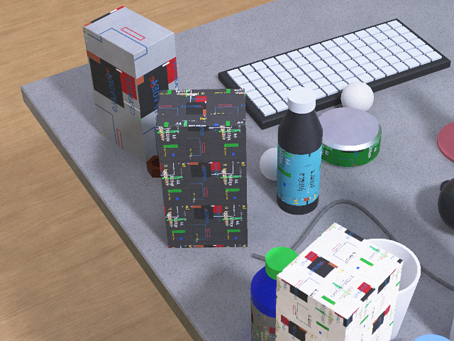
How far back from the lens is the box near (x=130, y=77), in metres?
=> It's about 0.969 meters away.
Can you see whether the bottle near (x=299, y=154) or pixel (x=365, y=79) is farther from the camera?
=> Pixel (x=365, y=79).
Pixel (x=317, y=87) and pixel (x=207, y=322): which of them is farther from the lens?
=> That would be pixel (x=317, y=87).
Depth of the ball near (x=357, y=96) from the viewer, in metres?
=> Depth: 1.083 meters.
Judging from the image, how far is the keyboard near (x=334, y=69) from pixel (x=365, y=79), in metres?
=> Around 0.047 meters, point to point.
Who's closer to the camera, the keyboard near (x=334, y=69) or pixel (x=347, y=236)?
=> The closer one is pixel (x=347, y=236).
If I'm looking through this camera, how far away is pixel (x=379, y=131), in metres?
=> Estimated at 1.030 meters.
